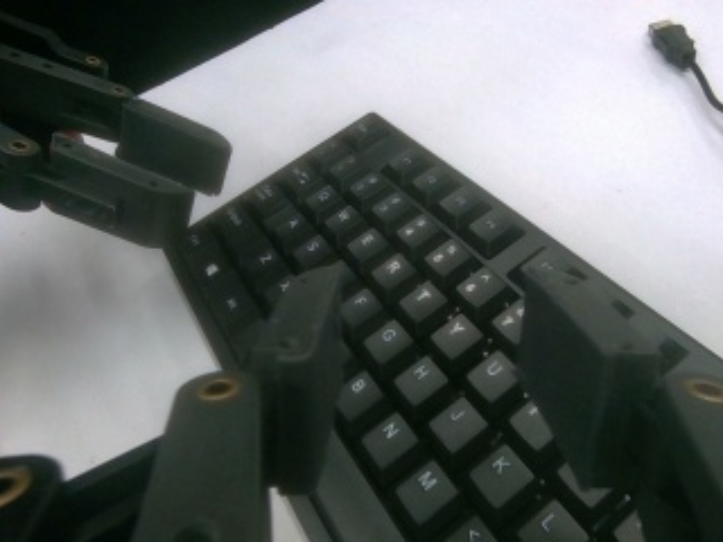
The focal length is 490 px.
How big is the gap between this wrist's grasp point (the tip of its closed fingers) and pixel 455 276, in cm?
7.2

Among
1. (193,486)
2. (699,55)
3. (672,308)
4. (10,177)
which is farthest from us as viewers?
(699,55)

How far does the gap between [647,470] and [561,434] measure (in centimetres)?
1.6

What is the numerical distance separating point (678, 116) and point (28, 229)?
0.362 meters

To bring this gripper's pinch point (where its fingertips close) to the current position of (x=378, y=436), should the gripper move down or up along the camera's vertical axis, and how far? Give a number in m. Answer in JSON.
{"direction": "down", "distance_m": 0.045}

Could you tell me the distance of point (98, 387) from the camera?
0.216m

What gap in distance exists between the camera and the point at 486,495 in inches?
5.21

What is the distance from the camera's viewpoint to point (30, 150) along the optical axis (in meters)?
0.144

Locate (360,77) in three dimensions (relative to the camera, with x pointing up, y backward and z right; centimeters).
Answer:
(12.6, -32.1, 0.0)

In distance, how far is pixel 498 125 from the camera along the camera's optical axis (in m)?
0.259

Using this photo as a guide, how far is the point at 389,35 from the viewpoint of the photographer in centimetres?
34.7

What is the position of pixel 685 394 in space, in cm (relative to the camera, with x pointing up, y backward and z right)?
(-1.7, -6.3, 4.4)

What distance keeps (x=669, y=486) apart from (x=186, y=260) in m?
0.207

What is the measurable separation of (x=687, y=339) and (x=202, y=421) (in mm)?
143

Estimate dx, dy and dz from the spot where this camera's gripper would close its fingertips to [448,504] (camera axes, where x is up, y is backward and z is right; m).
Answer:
(-0.058, -0.022, 0.009)

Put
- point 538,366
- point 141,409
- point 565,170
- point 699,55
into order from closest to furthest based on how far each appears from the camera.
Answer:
point 538,366 → point 141,409 → point 565,170 → point 699,55

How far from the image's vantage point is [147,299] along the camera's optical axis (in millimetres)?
241

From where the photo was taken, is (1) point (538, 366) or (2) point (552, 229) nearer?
(1) point (538, 366)

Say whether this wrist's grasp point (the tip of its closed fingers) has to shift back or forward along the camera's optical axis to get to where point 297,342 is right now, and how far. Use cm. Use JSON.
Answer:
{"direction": "back", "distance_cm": 3.8}

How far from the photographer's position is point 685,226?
0.632ft

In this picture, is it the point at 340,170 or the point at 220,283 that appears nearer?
the point at 220,283

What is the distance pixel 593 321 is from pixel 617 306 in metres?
0.091

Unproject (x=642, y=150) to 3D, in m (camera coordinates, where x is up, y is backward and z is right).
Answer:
(0.057, -0.224, 0.133)

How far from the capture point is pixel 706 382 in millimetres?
66

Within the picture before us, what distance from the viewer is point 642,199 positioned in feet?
0.677

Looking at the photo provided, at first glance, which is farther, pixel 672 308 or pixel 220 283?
pixel 220 283

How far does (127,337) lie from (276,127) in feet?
0.500
